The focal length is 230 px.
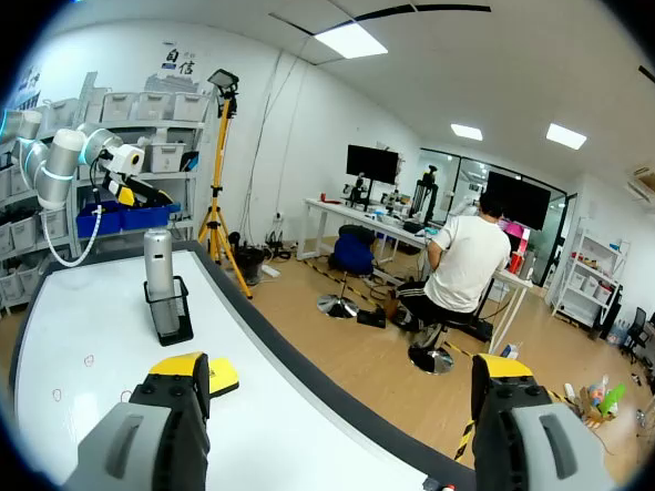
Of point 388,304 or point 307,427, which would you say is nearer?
point 307,427

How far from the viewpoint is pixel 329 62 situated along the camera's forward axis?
2572mm

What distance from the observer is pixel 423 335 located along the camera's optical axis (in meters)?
1.652

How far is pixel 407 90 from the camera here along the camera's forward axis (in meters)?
2.927

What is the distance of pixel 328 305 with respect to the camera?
1974 mm

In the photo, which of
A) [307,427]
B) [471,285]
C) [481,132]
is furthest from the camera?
[481,132]

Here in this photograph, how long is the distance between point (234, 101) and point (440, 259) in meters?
2.016

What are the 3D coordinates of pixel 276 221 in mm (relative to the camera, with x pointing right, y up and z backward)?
(-688, 331, -3093)

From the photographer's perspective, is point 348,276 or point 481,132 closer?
point 348,276

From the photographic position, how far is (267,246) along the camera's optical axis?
2.951 meters

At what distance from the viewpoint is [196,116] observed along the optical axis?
1.482 meters

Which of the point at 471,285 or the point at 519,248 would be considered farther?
the point at 519,248

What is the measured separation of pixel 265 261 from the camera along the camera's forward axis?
8.716 ft

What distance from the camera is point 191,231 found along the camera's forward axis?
6.375 ft

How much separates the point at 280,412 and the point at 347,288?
7.078 feet

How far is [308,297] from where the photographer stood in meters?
2.070

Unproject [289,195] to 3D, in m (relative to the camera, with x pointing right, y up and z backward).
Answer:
(-0.518, 0.683, -3.126)

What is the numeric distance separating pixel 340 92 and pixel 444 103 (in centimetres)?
168.6

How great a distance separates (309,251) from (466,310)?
7.327 ft

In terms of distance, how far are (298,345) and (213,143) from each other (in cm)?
213.5

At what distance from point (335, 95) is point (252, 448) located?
12.675ft

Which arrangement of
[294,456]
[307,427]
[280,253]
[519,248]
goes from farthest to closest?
[280,253] → [519,248] → [307,427] → [294,456]

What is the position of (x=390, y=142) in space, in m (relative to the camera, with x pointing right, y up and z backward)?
(1.286, 2.167, -4.422)
